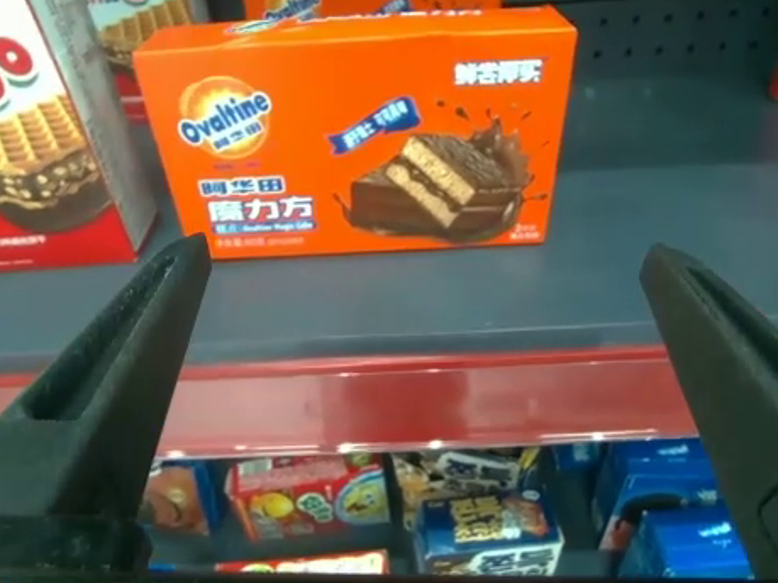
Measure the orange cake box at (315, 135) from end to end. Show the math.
Actual span ≈ 17.1 cm
Endpoints: (159, 144), (562, 123)
Apparent span = √((562 - 159)² + (144 - 123)²) = 404 px
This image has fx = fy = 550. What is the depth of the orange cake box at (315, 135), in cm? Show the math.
Distance from the camera = focal length · actual span / apparent span = 550 · 17.1 / 404 = 23.3 cm
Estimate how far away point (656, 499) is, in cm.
48.8
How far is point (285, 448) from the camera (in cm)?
23.1
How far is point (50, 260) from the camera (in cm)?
26.8
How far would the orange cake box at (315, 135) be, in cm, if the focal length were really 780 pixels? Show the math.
Distance from the camera = focal length · actual span / apparent span = 780 · 17.1 / 404 = 33.0 cm
